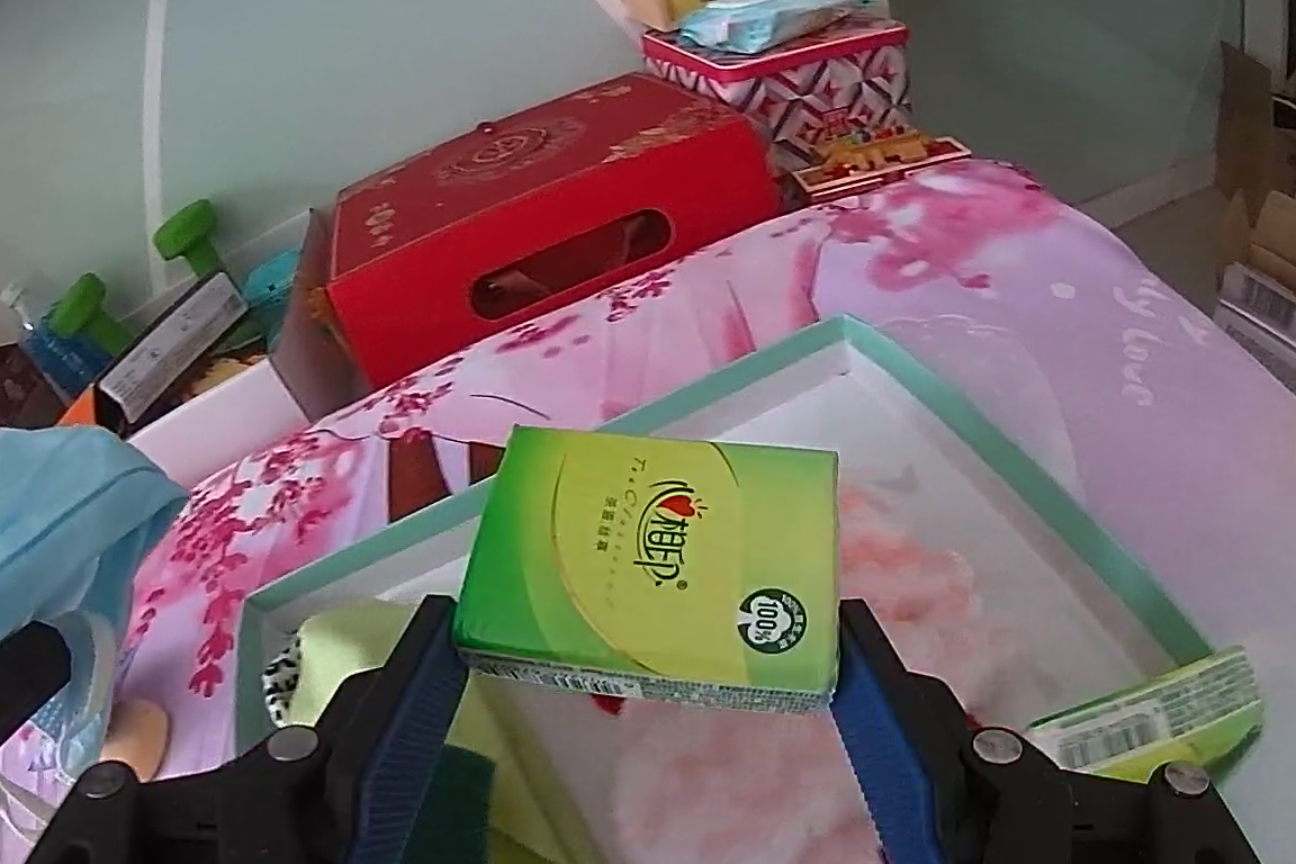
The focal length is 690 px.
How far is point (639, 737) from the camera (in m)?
0.154
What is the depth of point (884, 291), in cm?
33.0
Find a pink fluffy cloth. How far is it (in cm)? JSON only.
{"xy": [746, 812], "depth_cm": 14.2}
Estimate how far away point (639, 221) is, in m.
0.488
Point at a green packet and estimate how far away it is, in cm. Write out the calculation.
Location: (633, 568)
Endpoints: (472, 555), (836, 583)
Apparent size = sqrt((836 - 472)**2 + (583 - 555)**2) = 365 px
Actual size ~ 6.2 cm
Depth = focal length * actual size / apparent size = 690 * 6.2 / 365 = 11.7 cm
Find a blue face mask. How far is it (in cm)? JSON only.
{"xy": [77, 507], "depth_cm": 12.6}
